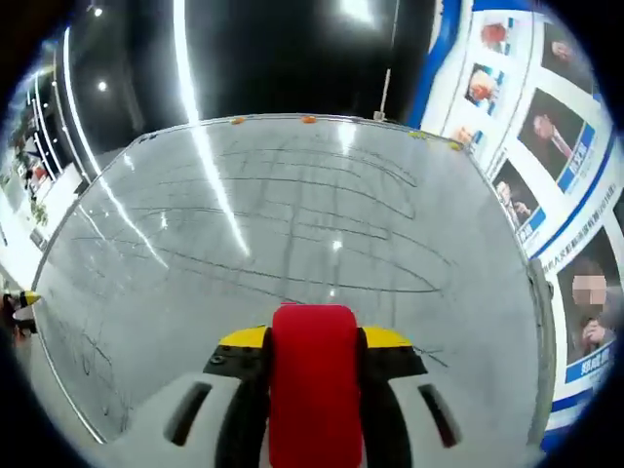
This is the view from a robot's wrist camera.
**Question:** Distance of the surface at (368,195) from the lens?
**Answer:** roughly 20.8 centimeters

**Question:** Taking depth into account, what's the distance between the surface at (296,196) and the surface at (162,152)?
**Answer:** roughly 33.3 centimeters

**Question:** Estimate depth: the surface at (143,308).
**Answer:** roughly 12.5 centimeters

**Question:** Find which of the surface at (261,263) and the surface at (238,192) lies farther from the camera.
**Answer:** the surface at (238,192)

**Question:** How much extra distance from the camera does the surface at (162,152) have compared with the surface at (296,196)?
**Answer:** roughly 9.9 centimeters

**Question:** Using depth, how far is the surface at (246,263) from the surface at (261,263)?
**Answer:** roughly 1.3 centimeters

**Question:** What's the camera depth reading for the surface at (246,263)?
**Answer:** roughly 15.7 centimeters

